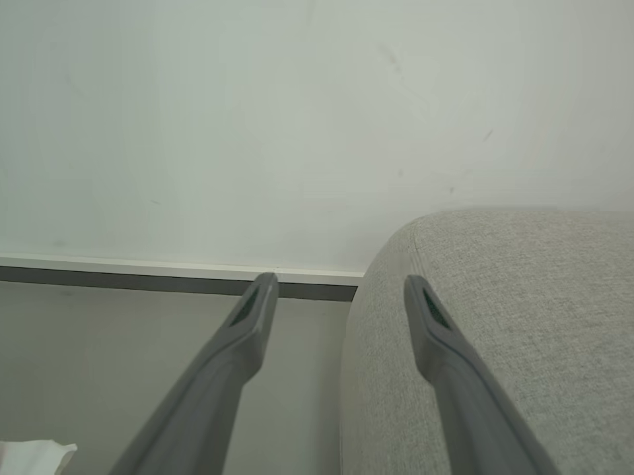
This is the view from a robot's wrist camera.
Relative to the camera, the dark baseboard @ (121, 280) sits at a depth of 63.8 cm.
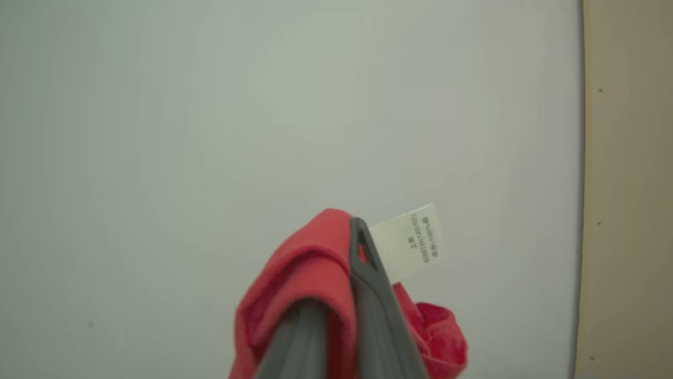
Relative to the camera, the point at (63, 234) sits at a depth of 40.3 cm.
